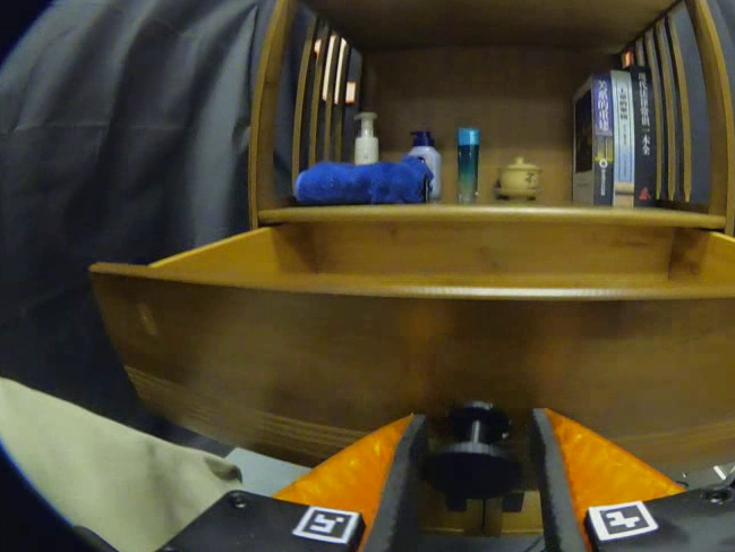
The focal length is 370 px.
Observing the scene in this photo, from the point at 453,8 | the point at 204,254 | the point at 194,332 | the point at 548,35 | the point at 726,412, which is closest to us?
the point at 726,412

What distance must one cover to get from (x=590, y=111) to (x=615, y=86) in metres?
0.07

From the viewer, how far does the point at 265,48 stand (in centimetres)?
37.1

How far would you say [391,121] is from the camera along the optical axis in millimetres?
688

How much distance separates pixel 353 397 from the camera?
157mm

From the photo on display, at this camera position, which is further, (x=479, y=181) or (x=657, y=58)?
(x=479, y=181)

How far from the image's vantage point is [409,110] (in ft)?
2.20

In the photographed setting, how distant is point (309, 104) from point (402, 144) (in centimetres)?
24.2

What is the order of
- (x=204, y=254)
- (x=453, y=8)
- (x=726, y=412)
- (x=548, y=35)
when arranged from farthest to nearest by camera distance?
(x=548, y=35) → (x=453, y=8) → (x=204, y=254) → (x=726, y=412)

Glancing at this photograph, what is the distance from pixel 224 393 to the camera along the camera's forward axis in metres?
0.19

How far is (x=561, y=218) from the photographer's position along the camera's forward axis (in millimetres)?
320

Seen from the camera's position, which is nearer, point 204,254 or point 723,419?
point 723,419

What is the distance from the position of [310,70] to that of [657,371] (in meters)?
0.59

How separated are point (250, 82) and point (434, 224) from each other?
1.14 metres

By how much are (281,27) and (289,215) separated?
28.8cm

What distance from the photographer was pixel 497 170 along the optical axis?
646 mm

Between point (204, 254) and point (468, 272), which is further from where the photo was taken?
point (468, 272)

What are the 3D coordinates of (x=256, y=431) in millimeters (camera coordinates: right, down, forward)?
(-71, 99, 192)

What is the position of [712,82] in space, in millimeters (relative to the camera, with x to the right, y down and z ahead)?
(361, -263, 221)

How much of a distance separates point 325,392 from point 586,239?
363mm

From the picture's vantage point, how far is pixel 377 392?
0.498 feet

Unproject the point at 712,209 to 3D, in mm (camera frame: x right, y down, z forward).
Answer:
(374, -88, 272)

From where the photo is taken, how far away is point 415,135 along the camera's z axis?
2.051ft
